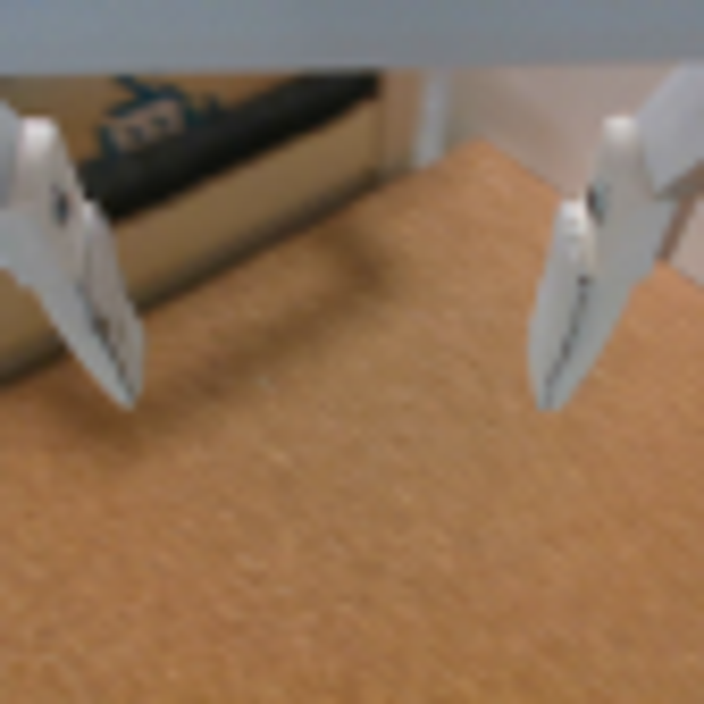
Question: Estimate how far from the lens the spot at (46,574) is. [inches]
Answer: 18.1

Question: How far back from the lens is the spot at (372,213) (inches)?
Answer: 24.8

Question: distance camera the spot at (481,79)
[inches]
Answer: 25.8

